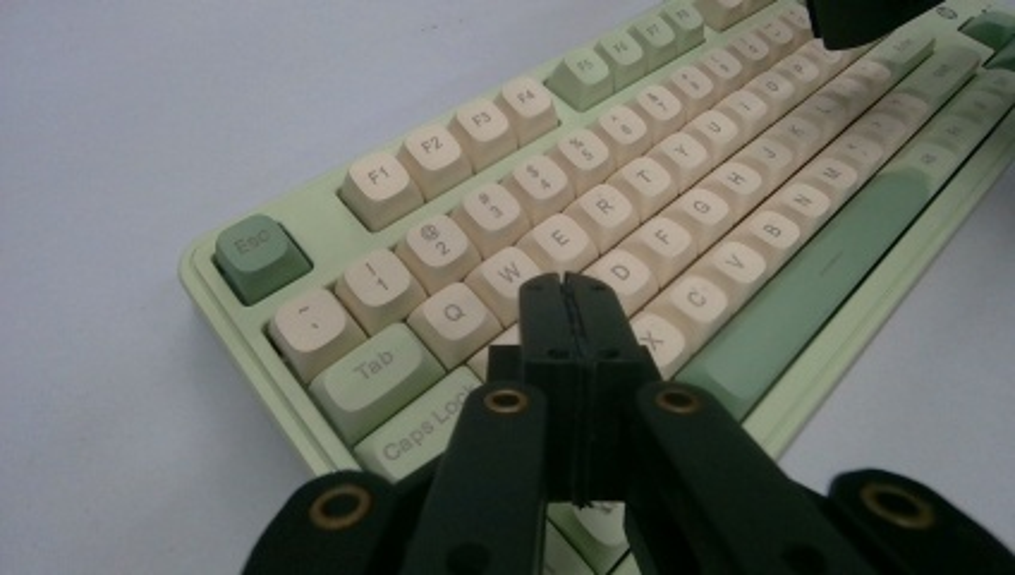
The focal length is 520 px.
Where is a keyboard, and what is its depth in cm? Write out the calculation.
Pixel: (716, 164)
Edge pixels: (180, 265), (970, 210)
Size in the image = √((970 - 180)² + (265 - 210)²) = 792 px
Real size ≈ 25.0 cm
Distance from the camera = focal length · real size / size in the image = 520 · 25.0 / 792 = 16.4 cm
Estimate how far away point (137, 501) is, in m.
0.131
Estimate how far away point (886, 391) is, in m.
0.158
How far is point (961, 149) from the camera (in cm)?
18.2
